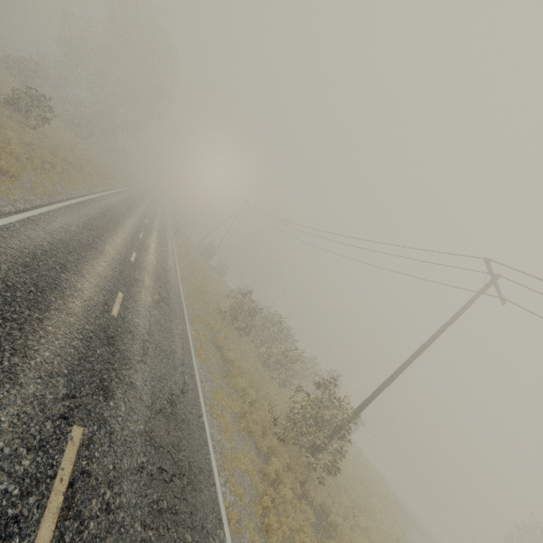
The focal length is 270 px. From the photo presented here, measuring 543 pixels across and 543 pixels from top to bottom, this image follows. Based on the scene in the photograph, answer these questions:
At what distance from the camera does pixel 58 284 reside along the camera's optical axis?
713 centimetres

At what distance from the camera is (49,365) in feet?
16.4

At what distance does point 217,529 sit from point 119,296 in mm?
7129

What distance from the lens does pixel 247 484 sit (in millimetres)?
7613

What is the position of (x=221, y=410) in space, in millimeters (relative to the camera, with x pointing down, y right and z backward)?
(4942, -1768, -9672)

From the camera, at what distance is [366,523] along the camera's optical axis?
465 inches

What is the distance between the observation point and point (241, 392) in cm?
1258

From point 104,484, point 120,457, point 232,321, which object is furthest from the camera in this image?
point 232,321

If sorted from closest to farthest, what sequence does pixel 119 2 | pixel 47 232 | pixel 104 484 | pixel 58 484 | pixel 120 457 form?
pixel 58 484 → pixel 104 484 → pixel 120 457 → pixel 47 232 → pixel 119 2

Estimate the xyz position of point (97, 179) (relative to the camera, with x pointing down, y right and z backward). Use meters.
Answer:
(-7.90, -14.97, -23.31)

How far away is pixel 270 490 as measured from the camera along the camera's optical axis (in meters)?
7.96

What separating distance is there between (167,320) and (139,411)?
5687 millimetres

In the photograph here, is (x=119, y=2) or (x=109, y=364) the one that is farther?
(x=119, y=2)

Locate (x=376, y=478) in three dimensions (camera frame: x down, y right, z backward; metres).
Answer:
(16.55, 8.39, -21.75)

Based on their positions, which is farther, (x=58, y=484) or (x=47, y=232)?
(x=47, y=232)

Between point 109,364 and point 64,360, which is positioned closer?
point 64,360

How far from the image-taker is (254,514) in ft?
22.6

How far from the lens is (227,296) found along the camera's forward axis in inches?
1114
